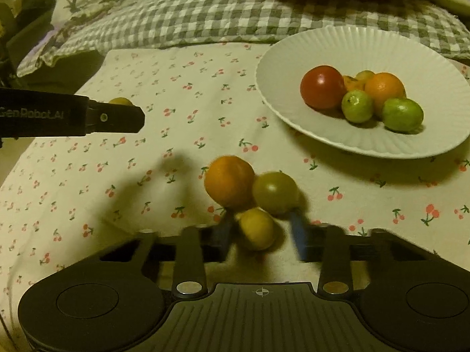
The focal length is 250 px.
Input: How broad is the green tomato located at x=276, y=193?
Output: 3.0 cm
Input: How far away does the red fruit located at x=323, y=89 sit from the point where this was shot?
Output: 19.0 cm
Input: Of the green tomato located at x=276, y=193 and the white plate, which lies nearer to the camera?
Output: the green tomato
